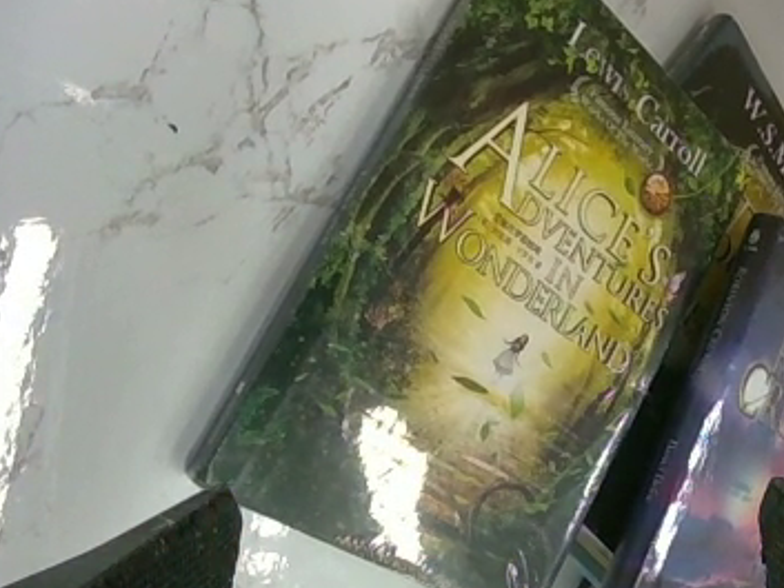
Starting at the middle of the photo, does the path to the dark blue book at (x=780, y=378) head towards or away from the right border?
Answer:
towards
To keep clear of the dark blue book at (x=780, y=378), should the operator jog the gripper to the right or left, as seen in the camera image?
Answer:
left
